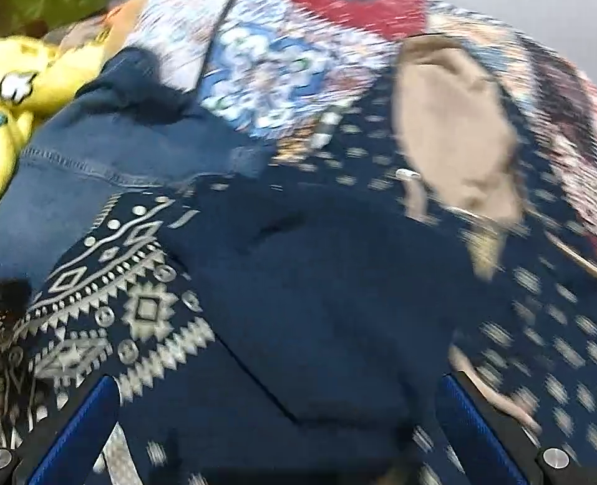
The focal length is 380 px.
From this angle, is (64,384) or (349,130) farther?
(349,130)

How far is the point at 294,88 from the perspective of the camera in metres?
0.401

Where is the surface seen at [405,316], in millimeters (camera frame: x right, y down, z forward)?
(57, 38, 195)

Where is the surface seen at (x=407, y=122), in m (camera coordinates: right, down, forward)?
(0.092, -0.101, 0.304)

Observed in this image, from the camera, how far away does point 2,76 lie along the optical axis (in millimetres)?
298

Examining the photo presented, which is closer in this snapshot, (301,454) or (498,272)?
(301,454)

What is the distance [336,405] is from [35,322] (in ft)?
0.570

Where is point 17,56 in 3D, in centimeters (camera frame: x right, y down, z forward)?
(-38.2, -27.0, 38.3)

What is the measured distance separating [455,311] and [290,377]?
0.312ft

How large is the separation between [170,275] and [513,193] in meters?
0.230

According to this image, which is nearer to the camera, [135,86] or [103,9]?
[135,86]

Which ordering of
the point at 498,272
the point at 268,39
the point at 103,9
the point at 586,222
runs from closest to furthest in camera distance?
the point at 498,272 → the point at 586,222 → the point at 268,39 → the point at 103,9

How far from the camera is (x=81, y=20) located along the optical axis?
3.683 ft

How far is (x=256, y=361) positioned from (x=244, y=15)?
0.381 metres

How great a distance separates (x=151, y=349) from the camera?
0.613 feet

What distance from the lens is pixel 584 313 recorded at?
0.618ft

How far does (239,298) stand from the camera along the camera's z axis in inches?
8.05

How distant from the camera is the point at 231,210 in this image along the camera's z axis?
0.791 ft

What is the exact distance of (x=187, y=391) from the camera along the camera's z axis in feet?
0.573

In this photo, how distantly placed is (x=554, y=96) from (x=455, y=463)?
425mm

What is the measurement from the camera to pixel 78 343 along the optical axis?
0.183 m

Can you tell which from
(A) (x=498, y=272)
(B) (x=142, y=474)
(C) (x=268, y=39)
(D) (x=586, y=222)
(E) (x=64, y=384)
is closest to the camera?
(B) (x=142, y=474)

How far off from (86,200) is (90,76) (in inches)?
7.14
